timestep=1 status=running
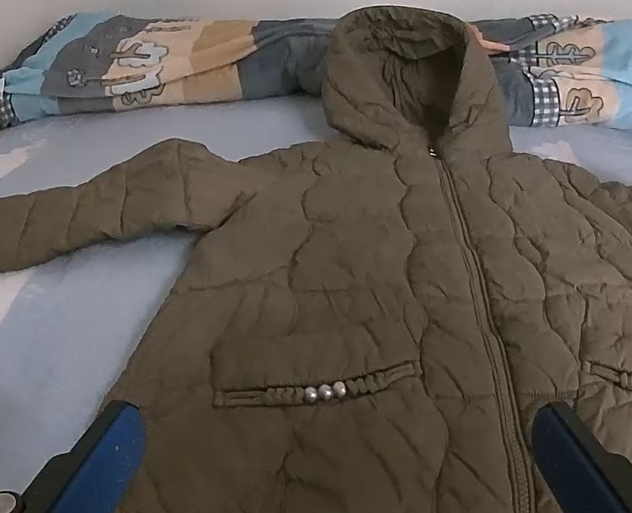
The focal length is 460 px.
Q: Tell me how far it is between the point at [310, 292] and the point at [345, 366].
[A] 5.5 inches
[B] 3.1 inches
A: [B]
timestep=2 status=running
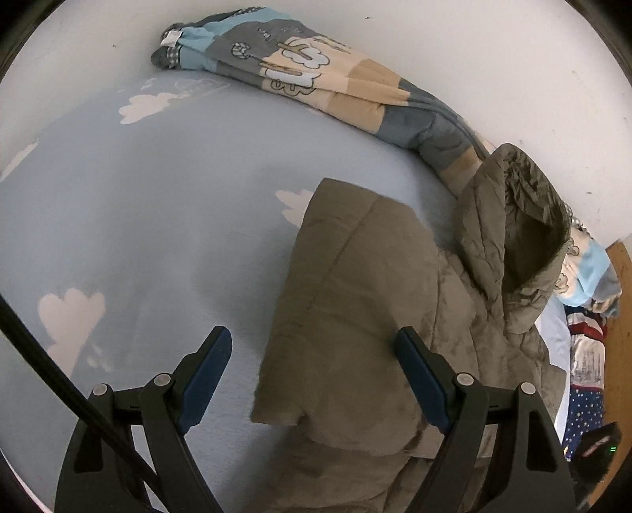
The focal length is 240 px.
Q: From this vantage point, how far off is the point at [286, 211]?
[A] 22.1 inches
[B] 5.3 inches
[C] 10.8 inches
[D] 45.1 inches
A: [C]
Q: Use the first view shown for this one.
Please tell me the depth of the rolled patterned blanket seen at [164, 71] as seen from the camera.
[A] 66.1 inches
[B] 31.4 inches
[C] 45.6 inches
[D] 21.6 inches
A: [B]
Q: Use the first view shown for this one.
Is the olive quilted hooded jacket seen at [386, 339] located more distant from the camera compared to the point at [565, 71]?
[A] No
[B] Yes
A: [A]
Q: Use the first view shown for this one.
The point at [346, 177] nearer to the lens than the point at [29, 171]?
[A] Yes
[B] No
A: [A]
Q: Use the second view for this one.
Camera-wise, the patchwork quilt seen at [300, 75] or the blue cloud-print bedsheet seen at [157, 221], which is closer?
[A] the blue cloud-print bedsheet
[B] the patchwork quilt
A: [A]
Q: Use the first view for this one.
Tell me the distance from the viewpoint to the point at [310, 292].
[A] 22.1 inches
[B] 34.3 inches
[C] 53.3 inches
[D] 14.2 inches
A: [D]
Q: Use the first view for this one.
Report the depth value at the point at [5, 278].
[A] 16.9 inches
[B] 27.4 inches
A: [A]
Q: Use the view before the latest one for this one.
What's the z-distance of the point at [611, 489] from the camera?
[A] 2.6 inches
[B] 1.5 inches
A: [A]
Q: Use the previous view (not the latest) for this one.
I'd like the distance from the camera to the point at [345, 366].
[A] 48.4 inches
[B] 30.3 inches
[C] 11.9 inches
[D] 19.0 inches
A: [C]
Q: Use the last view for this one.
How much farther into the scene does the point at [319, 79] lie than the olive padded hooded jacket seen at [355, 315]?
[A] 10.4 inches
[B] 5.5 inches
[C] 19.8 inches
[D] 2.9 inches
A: [A]
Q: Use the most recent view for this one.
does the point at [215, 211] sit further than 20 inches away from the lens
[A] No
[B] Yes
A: [A]
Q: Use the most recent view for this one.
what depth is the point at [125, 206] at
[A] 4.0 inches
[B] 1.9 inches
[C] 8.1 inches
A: [C]
